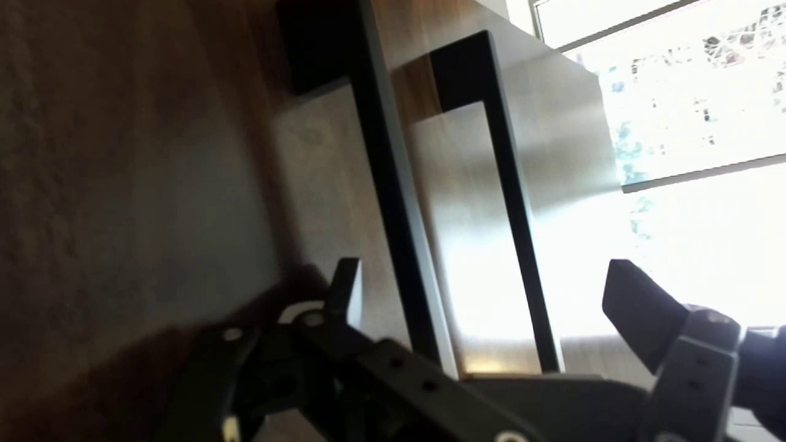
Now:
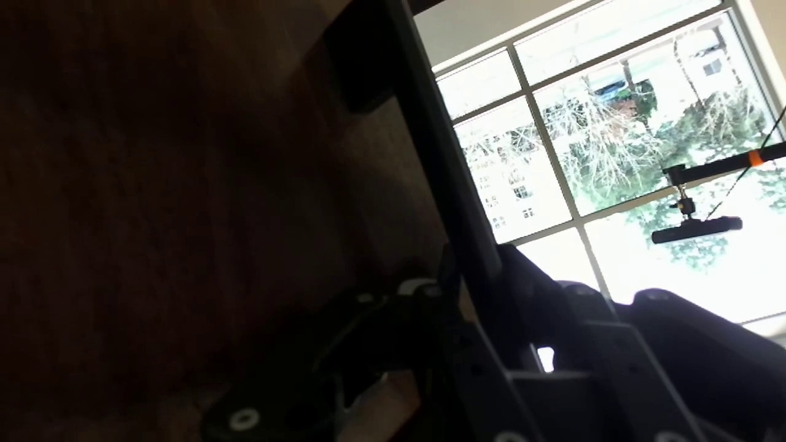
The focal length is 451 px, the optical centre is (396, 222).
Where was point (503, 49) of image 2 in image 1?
out of view
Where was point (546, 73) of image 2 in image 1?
out of view
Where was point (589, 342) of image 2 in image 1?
on the gripper
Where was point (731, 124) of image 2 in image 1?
out of view
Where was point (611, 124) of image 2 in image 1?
out of view
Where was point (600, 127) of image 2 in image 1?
out of view
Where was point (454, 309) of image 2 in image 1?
on the gripper
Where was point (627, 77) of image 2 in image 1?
out of view
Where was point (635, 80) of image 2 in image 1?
out of view
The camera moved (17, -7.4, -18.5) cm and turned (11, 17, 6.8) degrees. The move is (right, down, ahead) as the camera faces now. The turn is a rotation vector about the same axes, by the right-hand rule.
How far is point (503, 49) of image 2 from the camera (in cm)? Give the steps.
In image 1: out of view, so can't triangulate
Depth: about 299.0 cm
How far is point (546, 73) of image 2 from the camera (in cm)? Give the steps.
In image 1: out of view, so can't triangulate
Depth: about 293.9 cm
